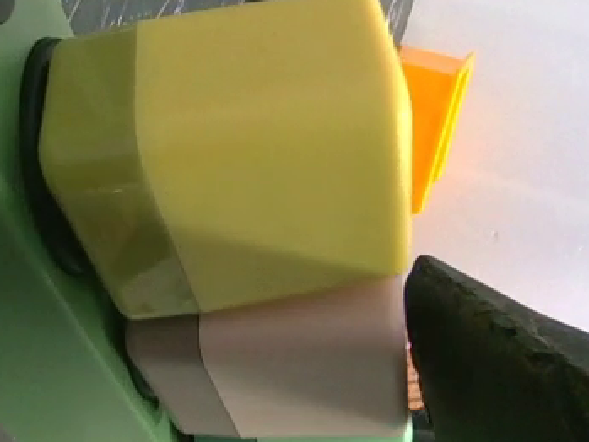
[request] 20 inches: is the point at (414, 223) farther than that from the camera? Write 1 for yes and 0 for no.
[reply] 1
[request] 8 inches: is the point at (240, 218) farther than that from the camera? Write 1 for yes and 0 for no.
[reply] 0
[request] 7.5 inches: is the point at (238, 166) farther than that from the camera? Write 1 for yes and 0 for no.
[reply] 0
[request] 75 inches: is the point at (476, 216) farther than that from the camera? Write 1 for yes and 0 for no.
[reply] 0
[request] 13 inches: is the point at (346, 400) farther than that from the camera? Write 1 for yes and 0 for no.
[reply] 0
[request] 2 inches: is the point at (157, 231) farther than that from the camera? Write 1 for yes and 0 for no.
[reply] 1
